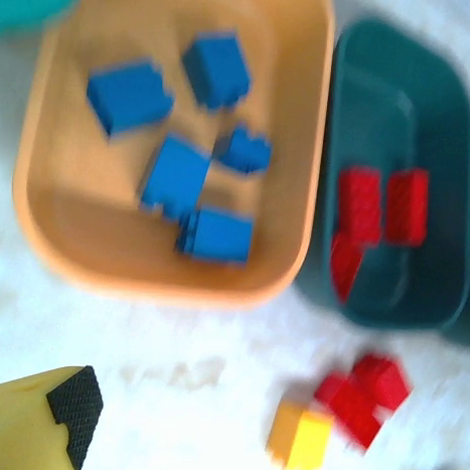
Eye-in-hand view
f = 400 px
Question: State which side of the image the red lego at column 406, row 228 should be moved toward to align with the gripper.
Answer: left

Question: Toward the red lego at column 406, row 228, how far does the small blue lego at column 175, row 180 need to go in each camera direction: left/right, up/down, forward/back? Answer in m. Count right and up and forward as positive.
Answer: 0.179, -0.025, 0.121

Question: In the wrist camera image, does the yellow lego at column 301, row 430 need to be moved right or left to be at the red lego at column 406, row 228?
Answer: right

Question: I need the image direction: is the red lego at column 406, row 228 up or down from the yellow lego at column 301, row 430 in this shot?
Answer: up

